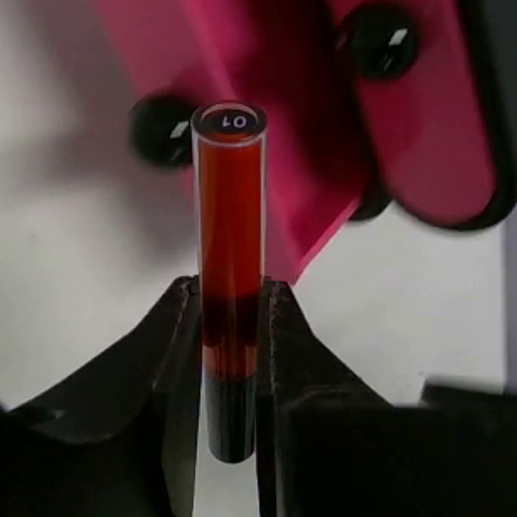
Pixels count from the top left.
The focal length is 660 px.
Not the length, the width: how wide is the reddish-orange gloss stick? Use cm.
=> 1.2
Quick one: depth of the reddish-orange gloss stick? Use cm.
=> 11.6
